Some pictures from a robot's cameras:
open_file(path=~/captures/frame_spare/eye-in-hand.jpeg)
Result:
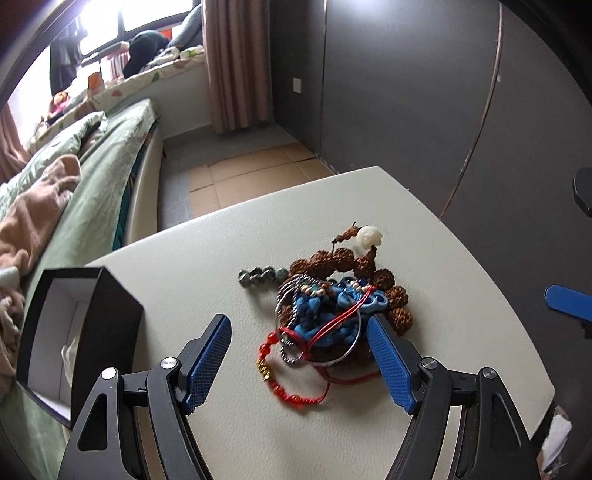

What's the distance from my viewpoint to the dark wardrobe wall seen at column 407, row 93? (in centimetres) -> 46.8
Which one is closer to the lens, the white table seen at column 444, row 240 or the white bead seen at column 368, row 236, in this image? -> white bead
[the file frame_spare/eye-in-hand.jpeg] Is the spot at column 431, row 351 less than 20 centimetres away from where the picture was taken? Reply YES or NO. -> YES
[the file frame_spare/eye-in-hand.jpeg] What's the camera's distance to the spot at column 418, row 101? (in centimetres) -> 45.4
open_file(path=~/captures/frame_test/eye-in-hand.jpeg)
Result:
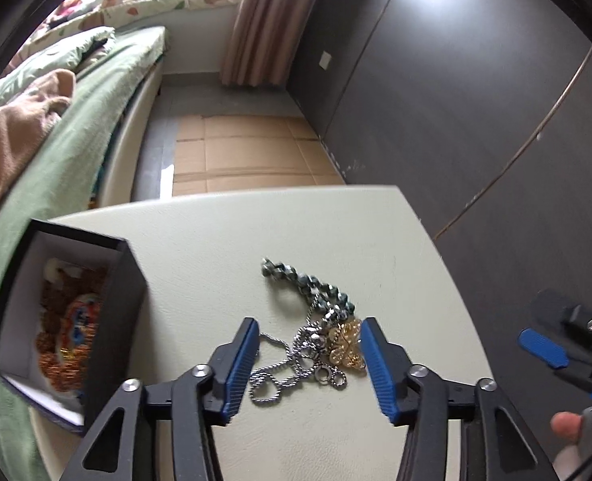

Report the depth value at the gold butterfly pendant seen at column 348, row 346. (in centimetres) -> 17.5
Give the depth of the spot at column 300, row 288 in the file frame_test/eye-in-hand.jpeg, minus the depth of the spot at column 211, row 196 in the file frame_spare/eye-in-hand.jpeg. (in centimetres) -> -75.9
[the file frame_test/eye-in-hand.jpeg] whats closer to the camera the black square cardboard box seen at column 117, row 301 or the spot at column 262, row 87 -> black square cardboard box seen at column 117, row 301
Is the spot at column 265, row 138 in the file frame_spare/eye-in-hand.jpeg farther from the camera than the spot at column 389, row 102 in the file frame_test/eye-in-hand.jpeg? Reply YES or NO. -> YES
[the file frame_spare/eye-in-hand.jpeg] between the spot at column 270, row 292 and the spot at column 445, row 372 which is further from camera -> spot at column 270, row 292
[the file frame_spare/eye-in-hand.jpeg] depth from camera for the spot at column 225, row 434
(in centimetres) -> 10.6
